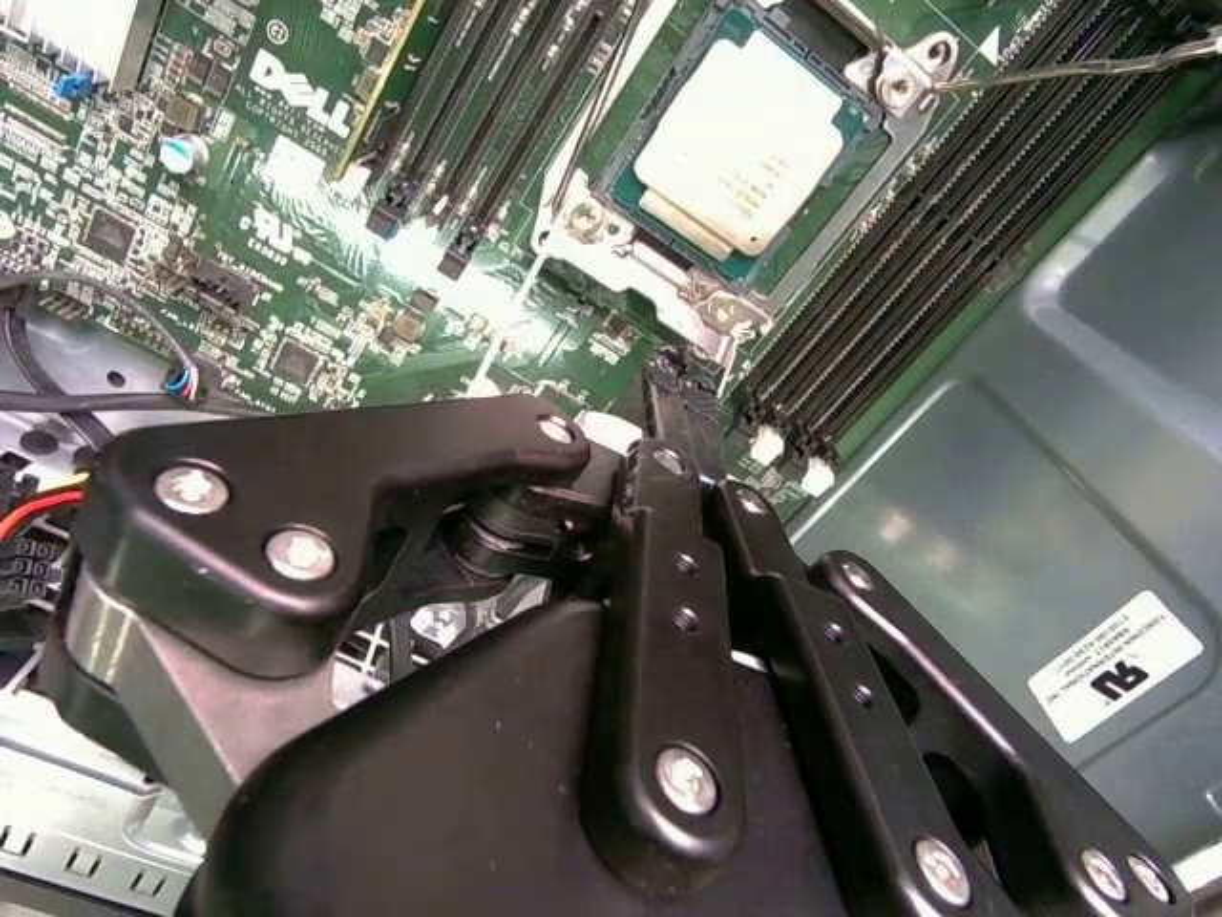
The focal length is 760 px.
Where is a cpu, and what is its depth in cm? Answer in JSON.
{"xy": [749, 151], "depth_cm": 19.1}
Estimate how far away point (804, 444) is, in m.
0.228
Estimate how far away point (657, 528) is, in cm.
10.1
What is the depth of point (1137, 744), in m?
0.132
